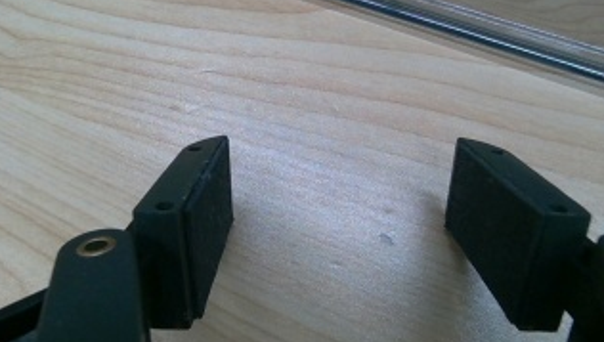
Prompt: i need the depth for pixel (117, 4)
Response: 143 millimetres.

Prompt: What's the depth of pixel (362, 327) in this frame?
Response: That's 95 millimetres.

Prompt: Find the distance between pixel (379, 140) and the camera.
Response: Depth: 117 millimetres.

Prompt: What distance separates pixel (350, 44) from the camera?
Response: Maybe 133 millimetres.

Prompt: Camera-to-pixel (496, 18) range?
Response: Looks like 137 millimetres.

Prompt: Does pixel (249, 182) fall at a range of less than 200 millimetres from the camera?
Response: yes

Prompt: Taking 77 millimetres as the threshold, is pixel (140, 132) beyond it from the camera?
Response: yes

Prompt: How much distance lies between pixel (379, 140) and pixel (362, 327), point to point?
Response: Around 50 millimetres.

